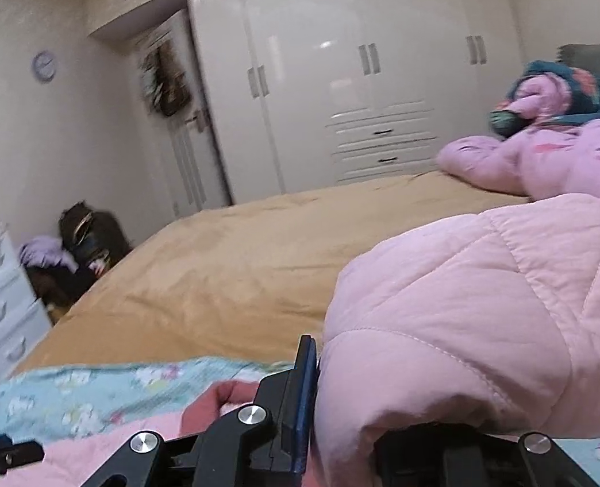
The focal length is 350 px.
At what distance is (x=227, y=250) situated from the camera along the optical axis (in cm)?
109.1

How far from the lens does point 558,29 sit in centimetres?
143.3

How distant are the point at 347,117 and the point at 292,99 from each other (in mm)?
408

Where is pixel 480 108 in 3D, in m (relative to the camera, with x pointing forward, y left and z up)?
(2.171, -1.274, 0.997)

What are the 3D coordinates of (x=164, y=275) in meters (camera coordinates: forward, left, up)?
(1.015, 0.416, -0.094)

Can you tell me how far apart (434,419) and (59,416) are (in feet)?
2.20

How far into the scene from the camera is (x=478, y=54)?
2022 mm

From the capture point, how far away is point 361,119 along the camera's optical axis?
233.8cm

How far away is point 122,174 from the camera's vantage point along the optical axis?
280.0 centimetres

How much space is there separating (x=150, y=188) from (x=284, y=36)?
76.00 inches

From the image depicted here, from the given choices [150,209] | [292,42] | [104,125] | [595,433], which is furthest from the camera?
[150,209]

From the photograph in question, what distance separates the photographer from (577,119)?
28.56 inches

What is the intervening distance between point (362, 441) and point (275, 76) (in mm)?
2544

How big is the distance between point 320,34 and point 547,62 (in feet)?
5.39

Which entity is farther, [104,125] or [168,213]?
[168,213]

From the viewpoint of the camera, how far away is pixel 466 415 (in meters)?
0.07

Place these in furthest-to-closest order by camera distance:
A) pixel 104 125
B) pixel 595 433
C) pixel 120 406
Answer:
pixel 104 125
pixel 120 406
pixel 595 433

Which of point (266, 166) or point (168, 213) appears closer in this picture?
point (266, 166)

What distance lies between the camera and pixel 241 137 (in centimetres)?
248.3

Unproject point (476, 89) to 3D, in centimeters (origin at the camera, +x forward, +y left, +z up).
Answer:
(212.7, -123.2, 112.8)

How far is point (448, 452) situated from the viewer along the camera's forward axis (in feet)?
0.19

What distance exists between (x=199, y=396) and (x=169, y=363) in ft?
0.53
